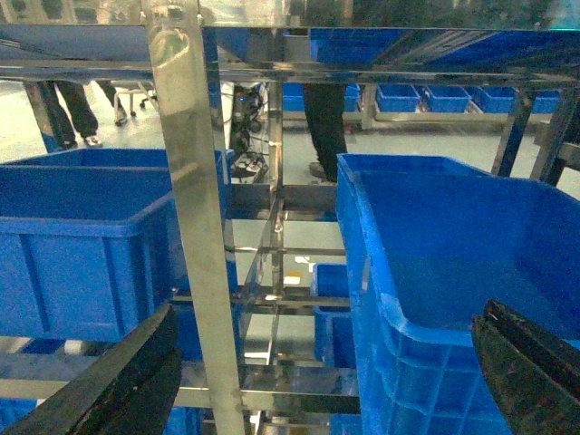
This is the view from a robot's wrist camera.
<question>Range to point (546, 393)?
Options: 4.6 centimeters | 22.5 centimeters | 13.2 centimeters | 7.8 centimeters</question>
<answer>7.8 centimeters</answer>
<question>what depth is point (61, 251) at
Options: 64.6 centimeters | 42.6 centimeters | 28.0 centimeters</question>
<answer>42.6 centimeters</answer>
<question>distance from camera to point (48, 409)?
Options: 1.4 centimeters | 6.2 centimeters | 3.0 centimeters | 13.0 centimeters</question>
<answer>6.2 centimeters</answer>
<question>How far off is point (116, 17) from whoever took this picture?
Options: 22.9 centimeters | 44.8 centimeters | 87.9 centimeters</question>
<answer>22.9 centimeters</answer>
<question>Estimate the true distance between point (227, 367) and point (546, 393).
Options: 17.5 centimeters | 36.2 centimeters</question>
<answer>36.2 centimeters</answer>
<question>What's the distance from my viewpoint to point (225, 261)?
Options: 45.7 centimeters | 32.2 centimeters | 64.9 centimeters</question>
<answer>32.2 centimeters</answer>
